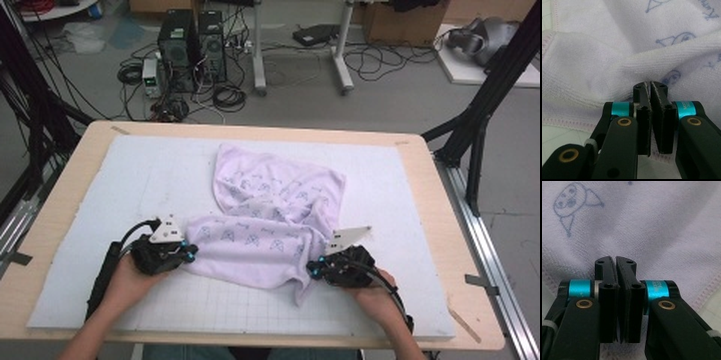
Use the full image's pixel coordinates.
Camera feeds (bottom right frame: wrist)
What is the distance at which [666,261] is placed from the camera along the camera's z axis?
4.49 inches

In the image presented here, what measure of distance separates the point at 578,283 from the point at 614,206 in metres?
0.068

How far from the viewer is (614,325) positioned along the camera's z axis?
79 millimetres

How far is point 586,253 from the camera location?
0.103 m

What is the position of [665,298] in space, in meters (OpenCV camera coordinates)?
(0.013, 0.011, 0.080)

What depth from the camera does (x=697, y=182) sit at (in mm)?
150

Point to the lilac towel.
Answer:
[656,215]

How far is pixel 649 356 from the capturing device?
78mm

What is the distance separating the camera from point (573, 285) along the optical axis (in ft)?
0.268

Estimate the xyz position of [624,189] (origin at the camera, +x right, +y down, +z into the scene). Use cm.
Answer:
(-0.5, -5.7, 13.6)

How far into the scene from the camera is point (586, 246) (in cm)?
10.4

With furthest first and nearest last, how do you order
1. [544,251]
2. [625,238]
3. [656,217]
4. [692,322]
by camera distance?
[656,217] > [625,238] > [544,251] > [692,322]

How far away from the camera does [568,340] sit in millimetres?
53

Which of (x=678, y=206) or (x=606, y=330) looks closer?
(x=606, y=330)

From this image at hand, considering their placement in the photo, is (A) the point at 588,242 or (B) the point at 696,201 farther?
(B) the point at 696,201

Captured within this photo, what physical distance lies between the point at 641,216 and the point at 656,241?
0.028m

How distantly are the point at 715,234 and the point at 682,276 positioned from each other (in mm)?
40
